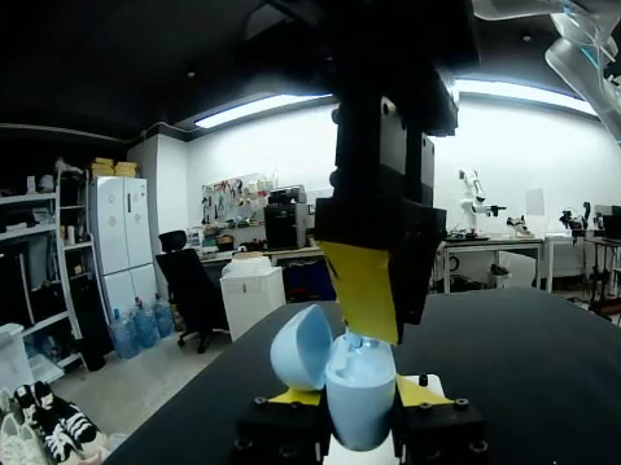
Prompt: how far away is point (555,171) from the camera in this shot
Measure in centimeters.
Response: Approx. 228.2 cm

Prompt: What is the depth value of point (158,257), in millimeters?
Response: Approx. 2054 mm

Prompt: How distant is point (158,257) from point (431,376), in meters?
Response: Approx. 2.294 m

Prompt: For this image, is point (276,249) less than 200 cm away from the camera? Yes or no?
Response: No

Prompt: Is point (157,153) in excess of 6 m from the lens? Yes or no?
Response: No

